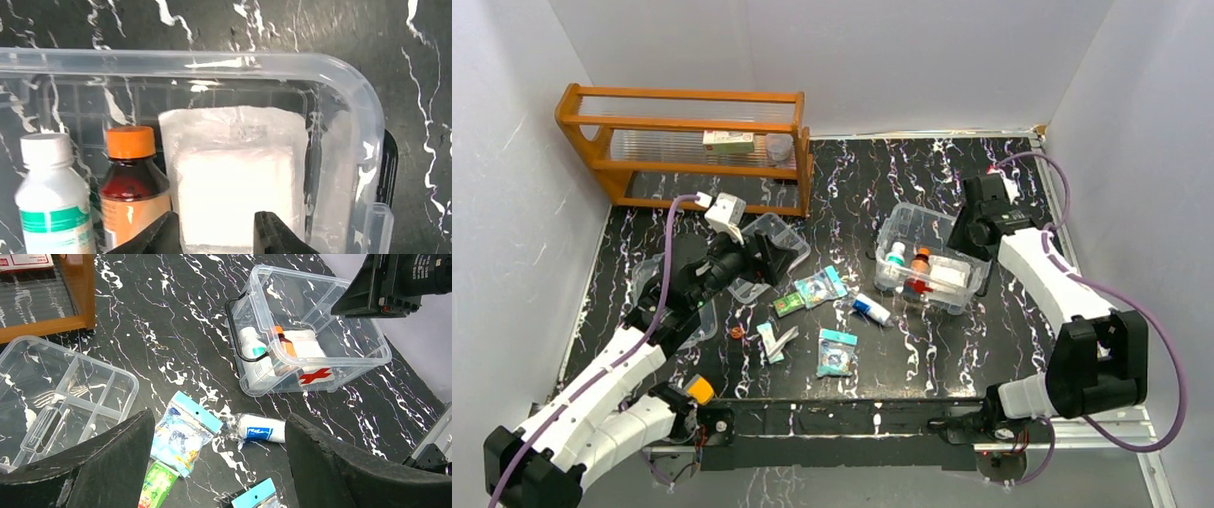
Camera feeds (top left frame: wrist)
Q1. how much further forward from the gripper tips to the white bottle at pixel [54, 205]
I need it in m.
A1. 0.053 meters.

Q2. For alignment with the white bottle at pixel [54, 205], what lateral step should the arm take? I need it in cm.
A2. For the white bottle at pixel [54, 205]: 10.4 centimeters left.

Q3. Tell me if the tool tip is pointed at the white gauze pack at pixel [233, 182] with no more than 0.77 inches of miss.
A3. nope

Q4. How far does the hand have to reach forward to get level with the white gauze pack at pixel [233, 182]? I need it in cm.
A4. Approx. 5.6 centimeters.

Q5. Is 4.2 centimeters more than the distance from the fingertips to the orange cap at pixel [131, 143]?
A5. nope

